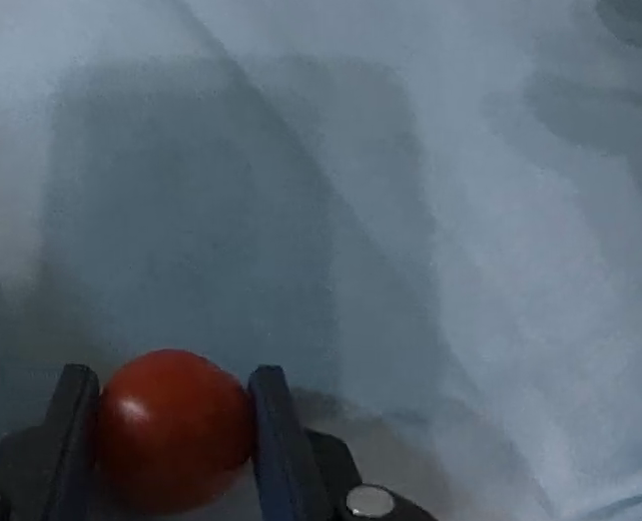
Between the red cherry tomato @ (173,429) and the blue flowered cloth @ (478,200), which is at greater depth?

I'd go with the blue flowered cloth.

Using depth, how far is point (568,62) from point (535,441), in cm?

Roughly 9.9 centimetres in a straight line.

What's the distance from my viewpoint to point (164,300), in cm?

Roughly 13.1 centimetres.

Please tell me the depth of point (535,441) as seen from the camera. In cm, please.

About 12.6 centimetres.

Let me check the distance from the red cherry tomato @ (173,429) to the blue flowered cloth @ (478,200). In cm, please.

About 8.6 centimetres, straight-line.

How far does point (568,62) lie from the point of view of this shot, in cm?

I'd estimate 15.5 centimetres.

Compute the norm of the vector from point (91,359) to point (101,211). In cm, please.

It comes to 3.5 centimetres.

